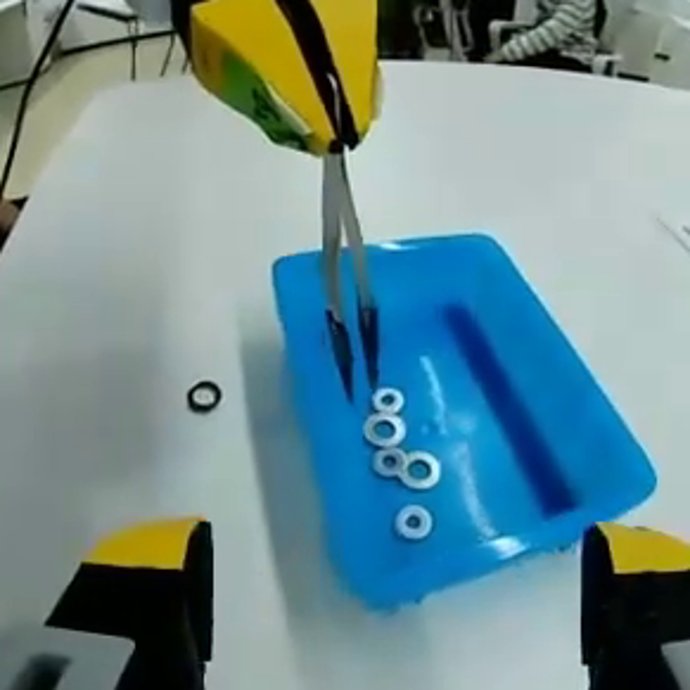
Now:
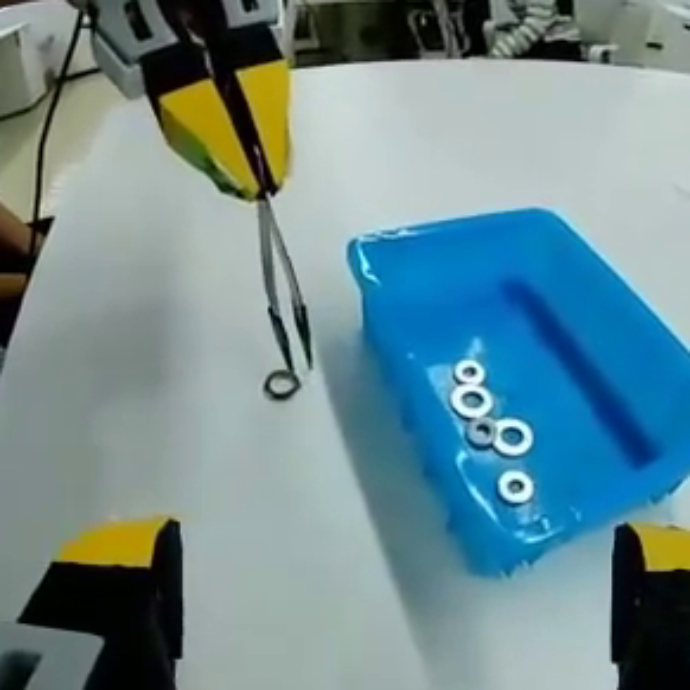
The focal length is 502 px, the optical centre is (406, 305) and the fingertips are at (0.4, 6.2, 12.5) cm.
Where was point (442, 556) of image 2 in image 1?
[333, 584]
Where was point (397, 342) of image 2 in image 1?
[315, 364]
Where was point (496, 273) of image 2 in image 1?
[432, 298]
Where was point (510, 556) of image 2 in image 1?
[396, 593]
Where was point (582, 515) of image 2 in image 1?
[479, 557]
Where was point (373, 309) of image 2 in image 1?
[294, 329]
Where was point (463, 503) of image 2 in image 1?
[355, 535]
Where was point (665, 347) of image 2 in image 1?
[586, 390]
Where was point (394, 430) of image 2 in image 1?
[303, 454]
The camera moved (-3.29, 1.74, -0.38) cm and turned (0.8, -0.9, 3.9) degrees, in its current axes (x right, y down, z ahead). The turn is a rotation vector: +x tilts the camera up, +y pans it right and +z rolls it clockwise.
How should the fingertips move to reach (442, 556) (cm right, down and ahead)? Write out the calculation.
Match in image 1: (333, 584)
Lens distortion: too large to triangulate
Estimated depth ≈ 18.1 cm
Right of the camera ≈ 1.4 cm
Down from the camera ≈ 9.9 cm
From the fingertips = (right, down, depth) - fingertips = (1.4, 9.9, 18.1) - (0.4, 6.2, 12.5) = (1.0, 3.7, 5.6) cm
Between the fingers? no
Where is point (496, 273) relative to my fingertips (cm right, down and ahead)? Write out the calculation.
Match in image 1: (432, 298)
Lens distortion: small
Without the rotation = (432, 298) rotated by (-0.8, 0.9, -3.9) degrees = (440, 303)
Parallax in x = 440 - 496 = -56 px
Pixels from centre = 440 - 406 = 34 px
Depth = (focal length · move right - pixels from centre · move ahead) / parallax = (502 · (-3.29) - 34 · (-0.38)) / (-56) = (-1651.58 - (-12.92)) / (-56) = -1638.66 / (-56) = 29.3 cm
Right of the camera = (x - centre x) · depth / focal length = (496 - 406) · 29.3 / 502 = 5.3 cm
Down from the camera = (y - centre y) · depth / focal length = (273 - 305) · 29.3 / 502 = -1.9 cm
From the fingertips = (right, down, depth) - fingertips = (5.3, -1.9, 29.3) - (0.4, 6.2, 12.5) = (4.9, -8.1, 16.8) cm
Between the fingers? no
